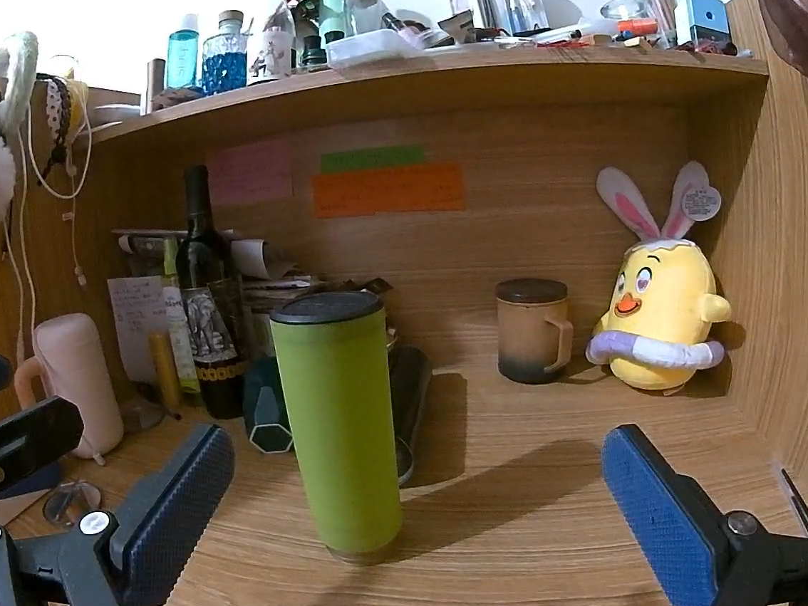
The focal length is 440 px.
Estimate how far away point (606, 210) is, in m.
0.547
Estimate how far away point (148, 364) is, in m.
0.532
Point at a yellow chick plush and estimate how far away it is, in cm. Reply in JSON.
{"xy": [651, 332], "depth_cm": 42.5}
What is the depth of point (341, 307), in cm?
24.1
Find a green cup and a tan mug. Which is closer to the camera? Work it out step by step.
Green cup: at (330, 349), depth ≈ 22.6 cm
Tan mug: at (536, 332), depth ≈ 50.7 cm
Comparison: 22.6 < 50.7
Closer: green cup
